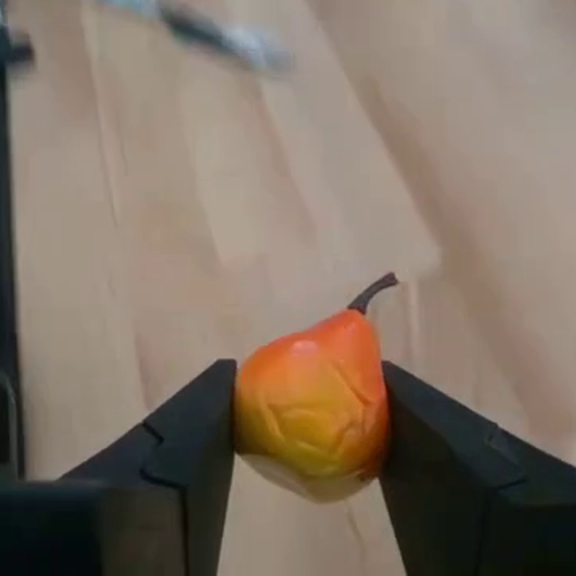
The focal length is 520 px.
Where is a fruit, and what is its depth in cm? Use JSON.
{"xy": [311, 399], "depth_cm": 8.3}
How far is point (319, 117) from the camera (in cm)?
26.4
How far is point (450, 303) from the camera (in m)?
0.21
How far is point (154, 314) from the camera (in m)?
0.23
